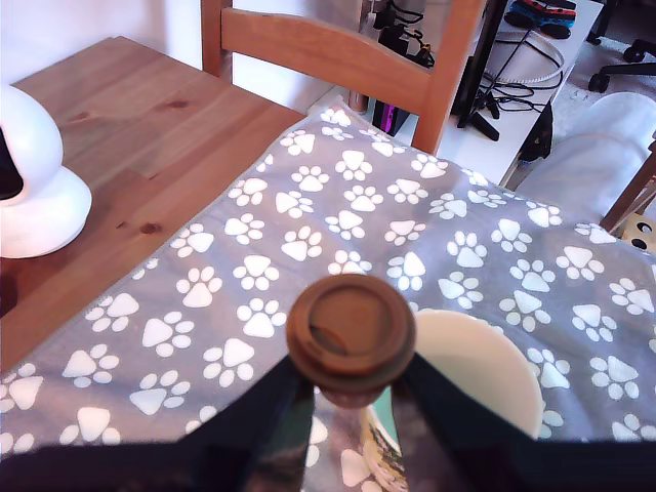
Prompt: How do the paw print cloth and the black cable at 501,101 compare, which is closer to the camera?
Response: Of the paw print cloth and the black cable at 501,101, the camera is closer to the paw print cloth.

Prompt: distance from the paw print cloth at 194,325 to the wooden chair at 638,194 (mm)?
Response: From the paw print cloth at 194,325 to the wooden chair at 638,194 it is 1051 mm.

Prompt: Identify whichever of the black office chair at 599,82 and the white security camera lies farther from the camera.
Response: Of the black office chair at 599,82 and the white security camera, the more remote from the camera is the black office chair.

